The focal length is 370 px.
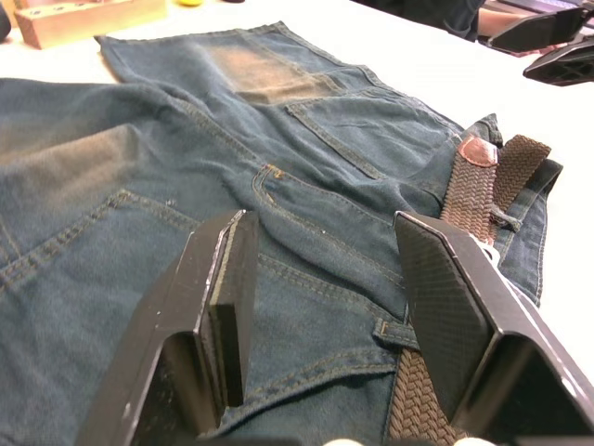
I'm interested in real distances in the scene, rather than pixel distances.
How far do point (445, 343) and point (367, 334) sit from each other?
0.499 ft

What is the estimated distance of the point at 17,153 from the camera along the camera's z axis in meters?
0.289

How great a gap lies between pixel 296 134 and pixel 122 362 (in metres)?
0.316

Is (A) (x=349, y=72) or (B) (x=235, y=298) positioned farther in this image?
(A) (x=349, y=72)

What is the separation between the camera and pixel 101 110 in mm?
328

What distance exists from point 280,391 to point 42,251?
0.561 ft

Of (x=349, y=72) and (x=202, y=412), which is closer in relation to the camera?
(x=202, y=412)

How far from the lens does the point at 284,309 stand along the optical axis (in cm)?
22.5

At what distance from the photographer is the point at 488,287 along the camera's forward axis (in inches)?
2.45

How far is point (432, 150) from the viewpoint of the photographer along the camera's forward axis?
1.226ft

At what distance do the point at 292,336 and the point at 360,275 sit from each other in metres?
0.063

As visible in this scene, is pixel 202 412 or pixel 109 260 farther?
pixel 109 260

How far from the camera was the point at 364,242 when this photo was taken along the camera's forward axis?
26.6cm

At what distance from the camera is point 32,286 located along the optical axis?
0.692 feet

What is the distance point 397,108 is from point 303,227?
8.98 inches

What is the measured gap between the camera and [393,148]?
367mm

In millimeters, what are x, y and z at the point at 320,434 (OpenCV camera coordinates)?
(14, 106, 177)

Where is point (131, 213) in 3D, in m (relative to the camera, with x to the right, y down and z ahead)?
(-0.117, -0.004, 0.264)

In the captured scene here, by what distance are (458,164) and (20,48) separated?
0.515 m

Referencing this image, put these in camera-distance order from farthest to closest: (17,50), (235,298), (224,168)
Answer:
(17,50), (224,168), (235,298)

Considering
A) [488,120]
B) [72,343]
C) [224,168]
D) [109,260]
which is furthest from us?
[488,120]

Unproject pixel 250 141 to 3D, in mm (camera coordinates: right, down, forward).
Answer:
(-38, -69, 328)

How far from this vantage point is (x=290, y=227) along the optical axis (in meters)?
0.263
